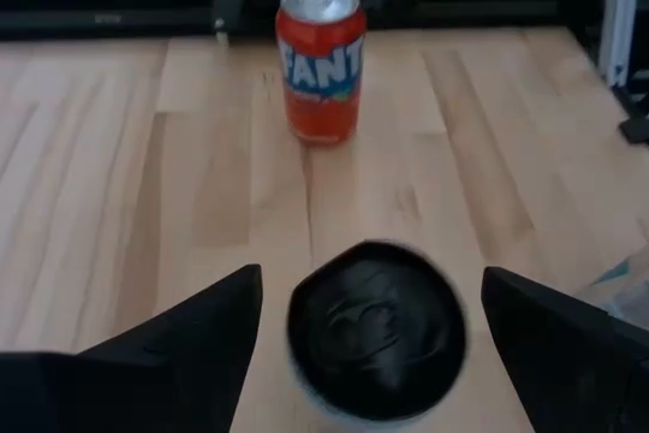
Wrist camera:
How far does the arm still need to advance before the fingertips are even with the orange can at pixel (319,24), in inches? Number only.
7.4
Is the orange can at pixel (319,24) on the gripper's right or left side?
left
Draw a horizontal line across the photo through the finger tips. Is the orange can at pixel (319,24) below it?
no
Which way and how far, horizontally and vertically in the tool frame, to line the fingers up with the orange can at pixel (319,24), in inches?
left by 1.2; up by 3.5
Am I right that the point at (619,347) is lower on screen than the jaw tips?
yes
